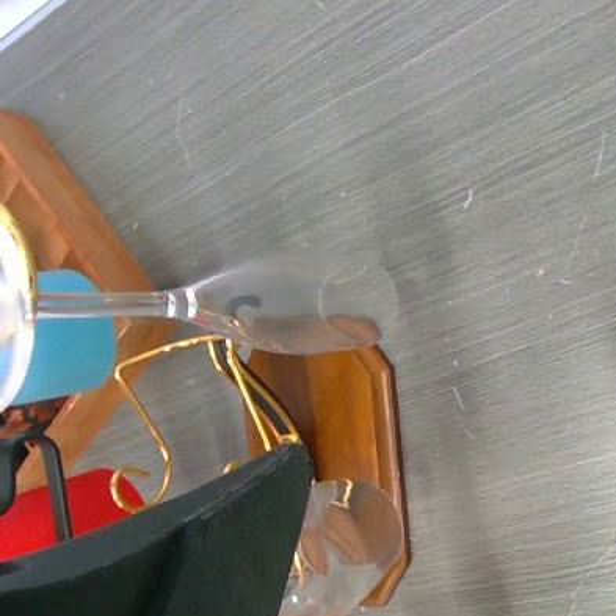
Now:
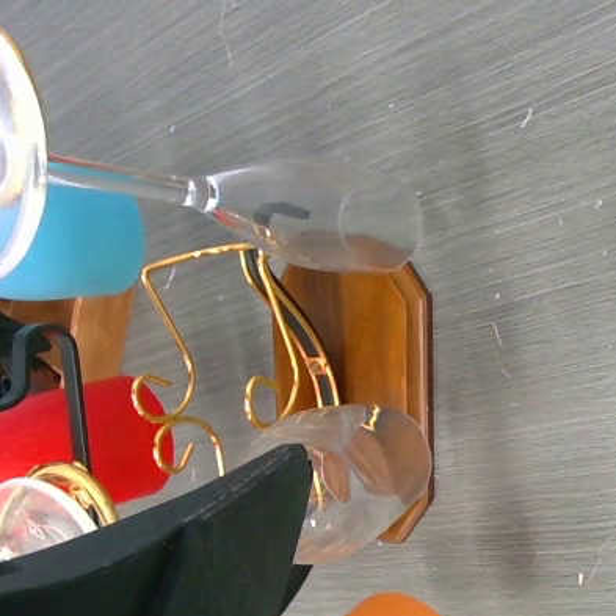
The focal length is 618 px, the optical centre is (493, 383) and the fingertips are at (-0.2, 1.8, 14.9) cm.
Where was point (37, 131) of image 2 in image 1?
[22, 279]
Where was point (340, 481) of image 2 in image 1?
[318, 555]
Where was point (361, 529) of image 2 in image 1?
[341, 599]
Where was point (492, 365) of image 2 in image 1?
[457, 428]
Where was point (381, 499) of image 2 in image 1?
[358, 568]
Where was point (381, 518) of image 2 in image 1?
[360, 586]
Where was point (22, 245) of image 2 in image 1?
[19, 375]
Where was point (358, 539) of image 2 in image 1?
[339, 610]
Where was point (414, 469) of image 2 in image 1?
[387, 537]
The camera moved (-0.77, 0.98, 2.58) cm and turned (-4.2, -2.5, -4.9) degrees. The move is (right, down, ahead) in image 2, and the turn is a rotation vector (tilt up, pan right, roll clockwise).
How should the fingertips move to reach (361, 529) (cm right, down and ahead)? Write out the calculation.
Match in image 1: (341, 599)
Lens distortion: small
Without the rotation = (341, 599) rotated by (4.2, 2.5, 4.9) degrees = (357, 535)
Shift in y = 535 - 529 = 6 px, too small to triangulate
Depth ≈ 28.3 cm
Right of the camera = (x - centre x) * depth / focal length = (361 - 493) * 28.3 / 618 = -6.0 cm
Down from the camera = (y - centre y) * depth / focal length = (529 - 383) * 28.3 / 618 = 6.7 cm
From the fingertips = (right, down, depth) - fingertips = (-6.0, 6.7, 28.3) - (-0.2, 1.8, 14.9) = (-5.8, 4.9, 13.4) cm
Would the fingertips close on that exact spot? no
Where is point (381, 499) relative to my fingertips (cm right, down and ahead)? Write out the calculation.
Match in image 1: (358, 568)
Lens distortion: small
Without the rotation = (358, 568) rotated by (4.2, 2.5, 4.9) degrees = (375, 508)
Shift in y = 508 - 499 = 9 px, too small to triangulate
Depth ≈ 29.5 cm
Right of the camera = (x - centre x) * depth / focal length = (381 - 493) * 29.5 / 618 = -5.3 cm
Down from the camera = (y - centre y) * depth / focal length = (499 - 383) * 29.5 / 618 = 5.5 cm
From the fingertips = (right, down, depth) - fingertips = (-5.3, 5.5, 29.5) - (-0.2, 1.8, 14.9) = (-5.1, 3.7, 14.6) cm
Would the fingertips close on that exact spot? no
